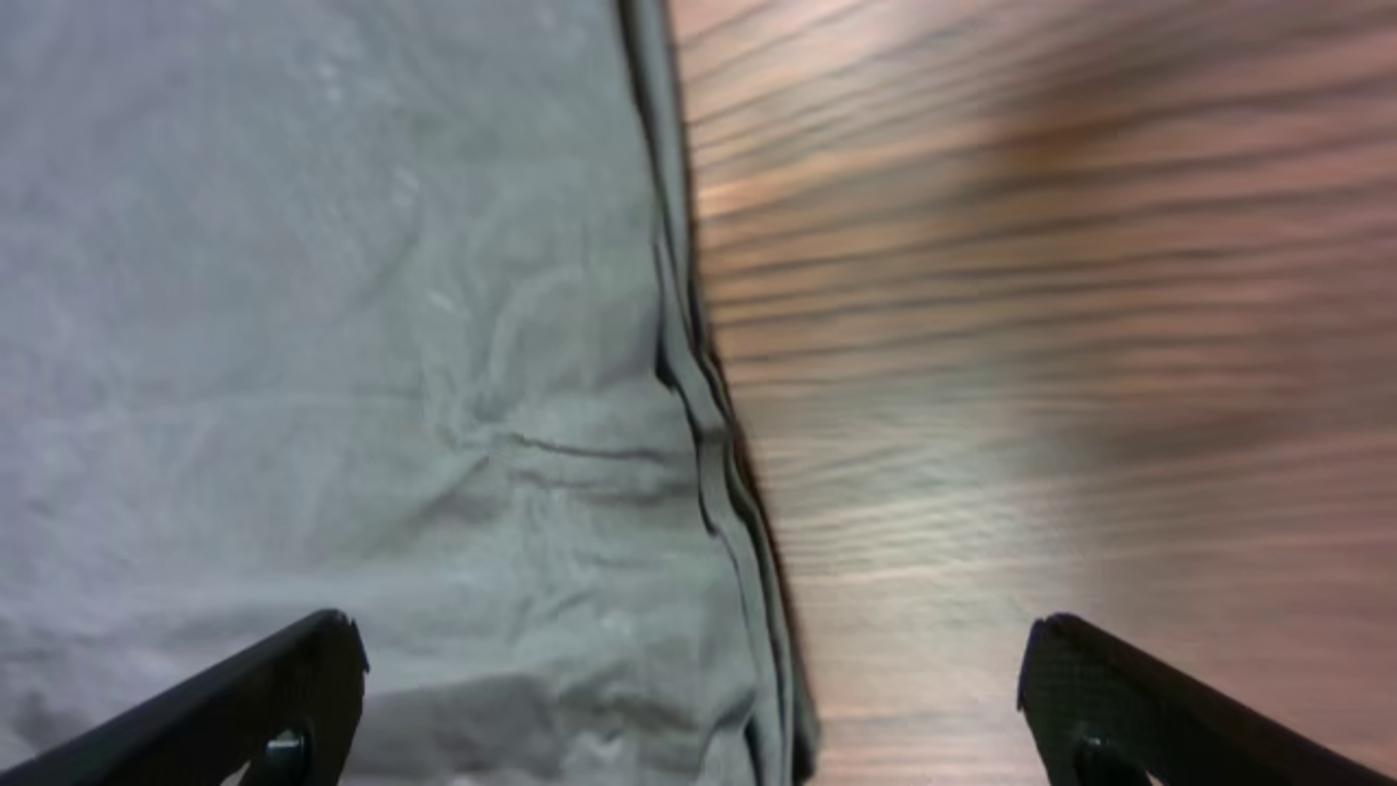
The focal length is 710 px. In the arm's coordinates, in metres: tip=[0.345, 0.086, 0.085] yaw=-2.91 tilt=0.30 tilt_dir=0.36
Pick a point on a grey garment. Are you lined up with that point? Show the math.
Grey garment: pixel (345, 295)
Going straight down, the gripper lands at: (807, 368)
Offset right in the image ≈ -0.140 m
Offset up in the image ≈ 0.004 m
Image right, in the arm's axes = (cos(yaw), sin(yaw)) = (cos(-2.91), sin(-2.91)) = (-0.973, -0.230)
Image up, in the arm's axes = (-sin(yaw), cos(yaw)) = (0.230, -0.973)
Move = offset right * image right + offset up * image up = -0.140 * (-0.973, -0.230) + 0.004 * (0.230, -0.973) = (0.137, 0.028) m
Goal = tip + move = (0.345, 0.086) + (0.137, 0.028) = (0.482, 0.114) m
Length of the move = sqrt(0.137^2 + 0.028^2) = 0.140 m
Lined up (within 0.02 m)? 0.140 >= 0.02, so no
